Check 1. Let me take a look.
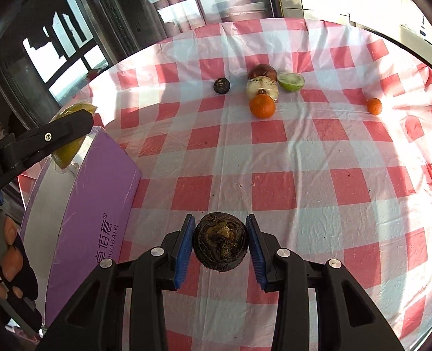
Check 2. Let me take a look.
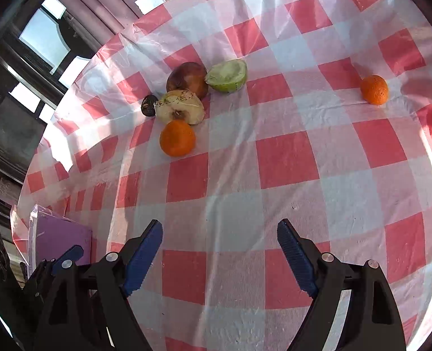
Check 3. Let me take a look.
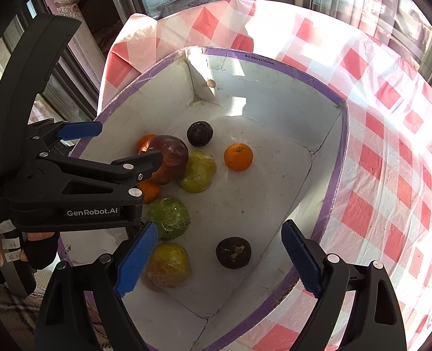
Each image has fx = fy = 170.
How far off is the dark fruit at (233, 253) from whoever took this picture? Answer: Depth: 18.4 centimetres.
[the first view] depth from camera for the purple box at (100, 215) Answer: I'd estimate 18.9 centimetres.
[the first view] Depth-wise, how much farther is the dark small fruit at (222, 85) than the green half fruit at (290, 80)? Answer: Roughly 6.2 centimetres.
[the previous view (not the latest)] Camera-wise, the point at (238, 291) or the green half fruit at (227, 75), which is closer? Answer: The point at (238, 291) is nearer the lens.
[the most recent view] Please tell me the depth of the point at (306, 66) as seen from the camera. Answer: It's roughly 28.6 centimetres from the lens.
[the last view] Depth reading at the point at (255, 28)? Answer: The depth is 27.2 centimetres.
